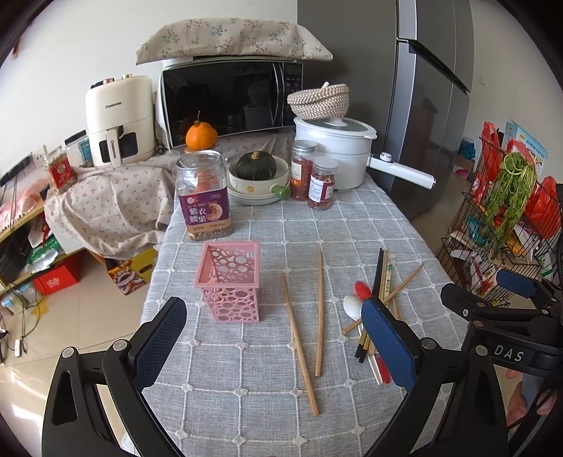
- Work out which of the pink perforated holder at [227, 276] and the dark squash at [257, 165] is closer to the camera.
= pink perforated holder
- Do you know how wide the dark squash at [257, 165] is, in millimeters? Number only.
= 97
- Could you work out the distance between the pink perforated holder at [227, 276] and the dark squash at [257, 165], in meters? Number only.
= 0.280
